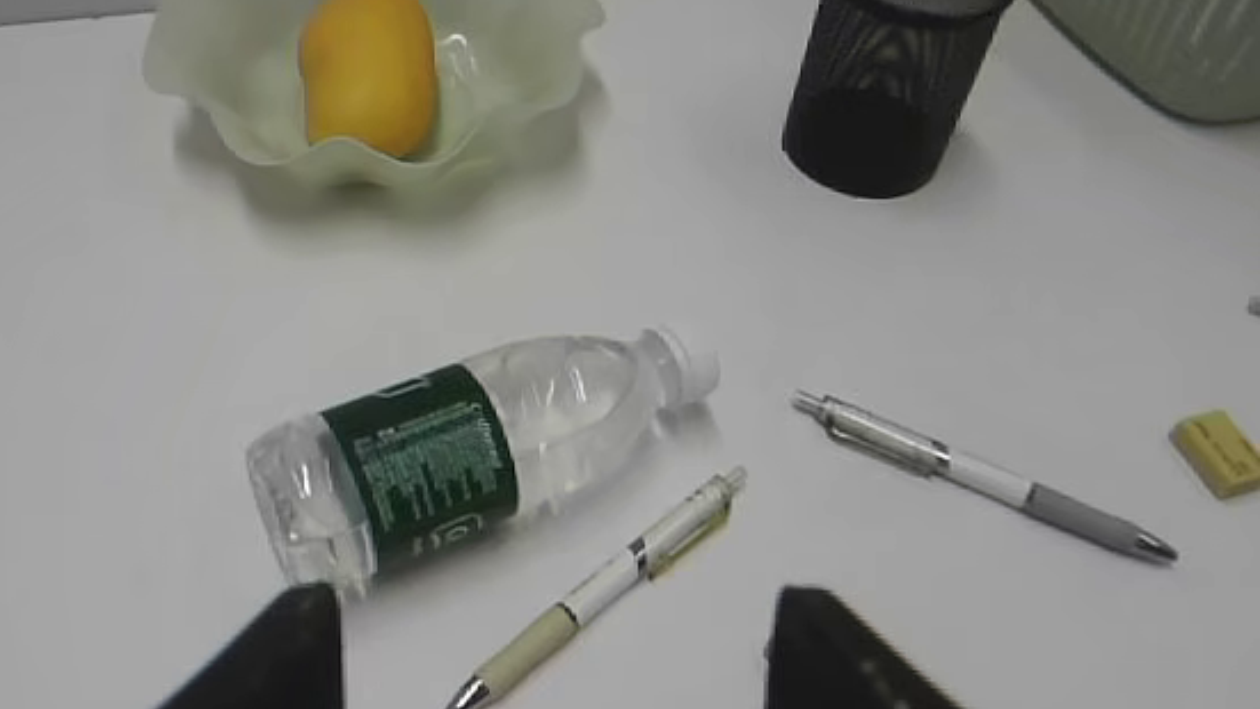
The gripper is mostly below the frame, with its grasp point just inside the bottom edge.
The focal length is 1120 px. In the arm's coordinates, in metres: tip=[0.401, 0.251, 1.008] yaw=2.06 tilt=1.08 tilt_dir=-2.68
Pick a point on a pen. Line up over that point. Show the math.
Pen: at (597, 593)
Spot straight below the gripper: below the picture
Error right in the picture ≈ 0.035 m
Error up in the picture ≈ 0.144 m
Picture right, in the arm's axes = (cos(yaw), sin(yaw)) = (cos(2.06), sin(2.06)) = (-0.470, 0.883)
Picture up, in the arm's axes = (-sin(yaw), cos(yaw)) = (-0.883, -0.470)
Move = error right × picture right + error up × picture up = 0.035 × (-0.470, 0.883) + 0.144 × (-0.883, -0.470) = (-0.144, -0.037) m
New position = tip + move = (0.401, 0.251) + (-0.144, -0.037) = (0.257, 0.214) m
Distance to move = √((-0.144)² + (-0.037)²) = 0.149 m
Already lined up (within 0.02 m)? 0.149 ≥ 0.02, so no
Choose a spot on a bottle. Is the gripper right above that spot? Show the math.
Bottle: at (472, 456)
Spot straight below the gripper: below the picture
Error right in the picture ≈ -0.011 m
Error up in the picture ≈ 0.170 m
Picture right, in the arm's axes = (cos(yaw), sin(yaw)) = (cos(2.06), sin(2.06)) = (-0.470, 0.883)
Picture up, in the arm's axes = (-sin(yaw), cos(yaw)) = (-0.883, -0.470)
Move = error right × picture right + error up × picture up = -0.011 × (-0.470, 0.883) + 0.170 × (-0.883, -0.470) = (-0.145, -0.090) m
New position = tip + move = (0.401, 0.251) + (-0.145, -0.090) = (0.256, 0.161) m
Distance to move = √((-0.145)² + (-0.090)²) = 0.171 m
Lined up (within 0.02 m)? 0.171 ≥ 0.02, so no
